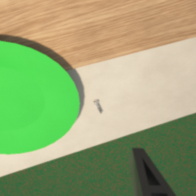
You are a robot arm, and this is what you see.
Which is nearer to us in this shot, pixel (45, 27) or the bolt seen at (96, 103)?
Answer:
It looks like pixel (45, 27) is nearer.
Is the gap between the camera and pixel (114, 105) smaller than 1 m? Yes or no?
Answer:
yes
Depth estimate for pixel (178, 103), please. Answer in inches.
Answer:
About 23.8 in from the camera.
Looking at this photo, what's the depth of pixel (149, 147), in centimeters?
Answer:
The camera is 193.0 cm from pixel (149, 147).
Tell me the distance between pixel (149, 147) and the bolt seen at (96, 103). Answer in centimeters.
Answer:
140.3 cm or so.
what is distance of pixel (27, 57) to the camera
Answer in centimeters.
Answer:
About 48.3 cm from the camera.
